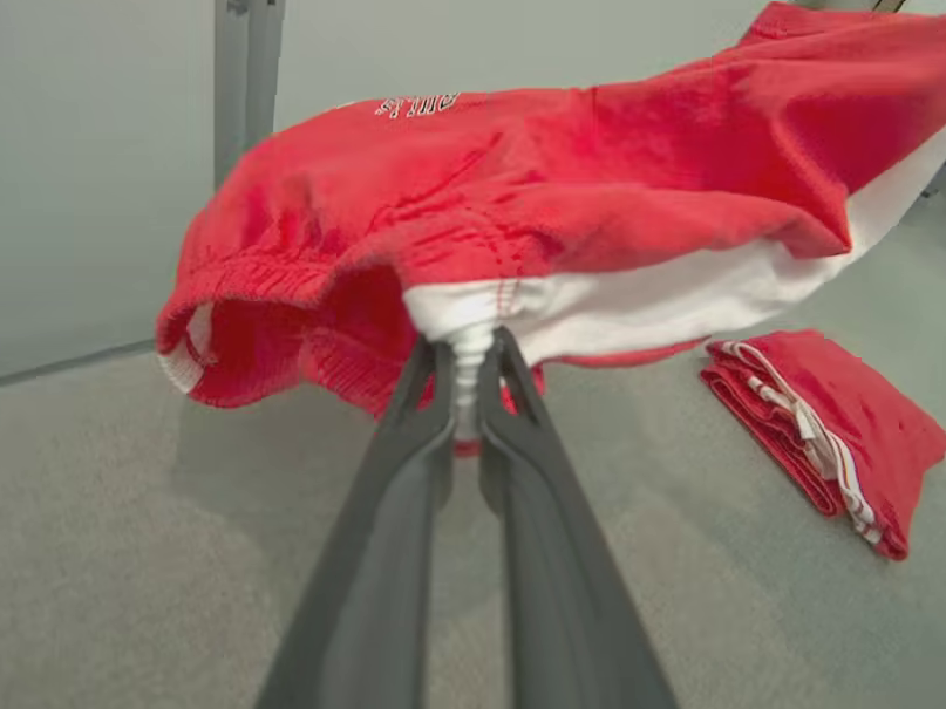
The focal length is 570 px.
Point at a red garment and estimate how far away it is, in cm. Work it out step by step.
Pixel: (889, 433)
Endpoints: (730, 342), (918, 500)
Size in the image = √((918 - 730)² + (500 - 342)²) = 246 px
Actual size ≈ 17.6 cm
Depth = focal length · actual size / size in the image = 570 · 17.6 / 246 = 40.8 cm
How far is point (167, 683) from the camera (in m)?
0.219
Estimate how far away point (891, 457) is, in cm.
41.3
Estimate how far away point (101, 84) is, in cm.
45.2
